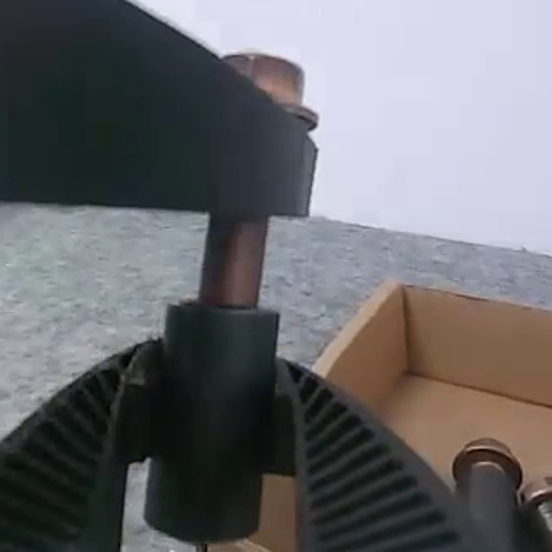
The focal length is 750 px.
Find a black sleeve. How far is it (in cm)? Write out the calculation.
Pixel: (209, 452)
Edge pixels: (203, 542), (226, 308)
Apparent span = sqrt((226 - 203)**2 + (542 - 308)**2) = 235 px
True span ~ 3.5 cm
Distance from the camera = focal length * true span / apparent span = 750 * 3.5 / 235 = 11.2 cm
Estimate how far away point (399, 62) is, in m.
0.423
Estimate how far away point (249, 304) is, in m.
0.122
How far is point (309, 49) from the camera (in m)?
0.446
